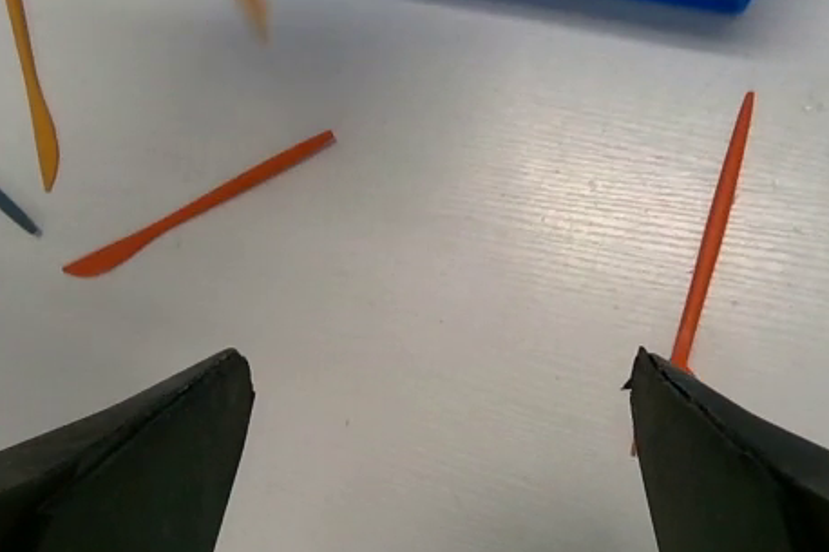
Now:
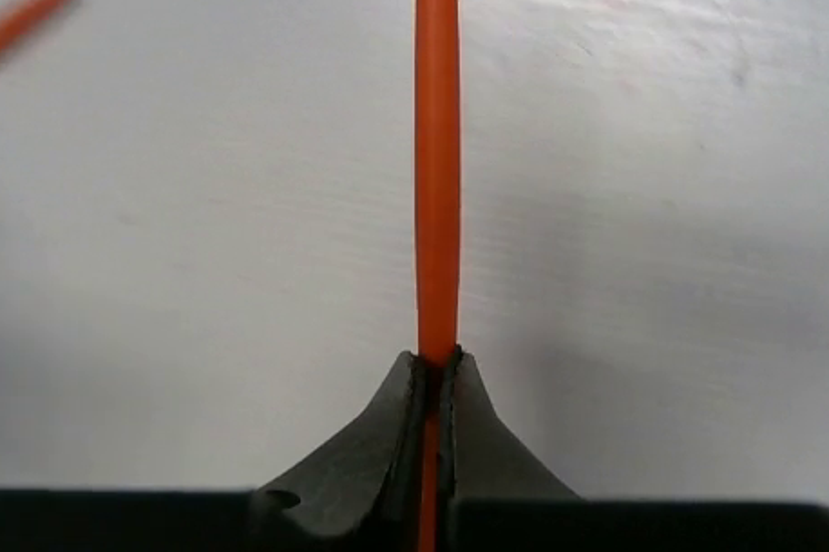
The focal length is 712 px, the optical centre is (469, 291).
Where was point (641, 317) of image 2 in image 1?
[670, 339]
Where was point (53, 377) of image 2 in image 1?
[252, 377]
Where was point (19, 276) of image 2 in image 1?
[244, 304]
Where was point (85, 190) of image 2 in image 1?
[304, 249]
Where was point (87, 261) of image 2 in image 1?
[295, 295]
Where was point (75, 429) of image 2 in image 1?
[260, 417]
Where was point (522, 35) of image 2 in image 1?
[598, 165]
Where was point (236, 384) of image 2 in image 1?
[386, 383]
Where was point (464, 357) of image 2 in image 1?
on the gripper
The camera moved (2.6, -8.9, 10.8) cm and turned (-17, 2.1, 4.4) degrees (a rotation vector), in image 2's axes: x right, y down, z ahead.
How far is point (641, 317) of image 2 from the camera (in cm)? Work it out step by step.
Same point in image 1: (670, 339)
Lens distortion: small
Without the rotation = (670, 339) rotated by (17, -2.1, -4.4) degrees = (642, 110)
Disparity in y = 110 - 317 = -207 px
Pixels from centre = 110 - 291 = -181 px
Depth = (focal length * move down - pixels from centre * move ahead) / disparity = (712 * (-8.9) - (-181) * 10.8) / (-207) = (-6336.8 - (-1954.8)) / (-207) = -4382 / (-207) = 21.2 cm
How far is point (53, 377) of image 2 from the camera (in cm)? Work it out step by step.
Same point in image 1: (252, 377)
Lens distortion: small
Without the rotation = (252, 377) rotated by (17, -2.1, -4.4) degrees = (221, 182)
Disparity in y = 182 - 377 = -195 px
Pixels from centre = 182 - 291 = -109 px
Depth = (focal length * move down - pixels from centre * move ahead) / disparity = (712 * (-8.9) - (-109) * 10.8) / (-195) = (-6336.8 - (-1177.2)) / (-195) = -5159.6 / (-195) = 26.5 cm
